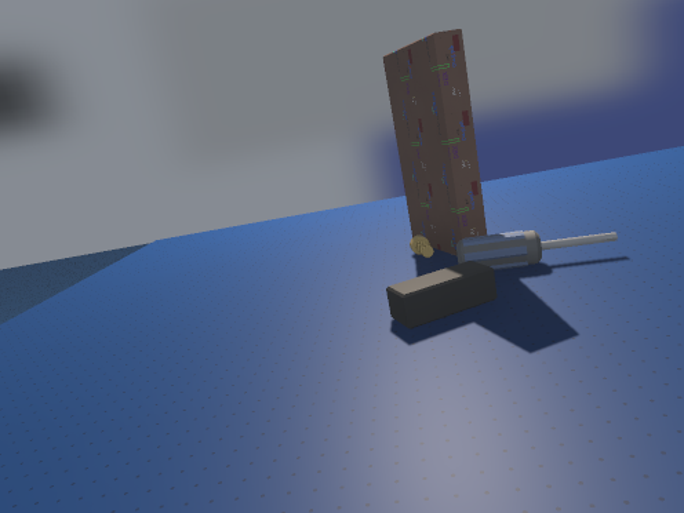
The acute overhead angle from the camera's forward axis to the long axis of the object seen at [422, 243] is 3 deg.
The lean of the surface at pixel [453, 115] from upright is 0 deg.
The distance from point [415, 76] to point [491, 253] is 6.0in.
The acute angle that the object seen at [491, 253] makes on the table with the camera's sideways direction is 12 deg.
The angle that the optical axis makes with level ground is 14 deg.
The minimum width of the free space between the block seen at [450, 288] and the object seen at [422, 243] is 3.4in.
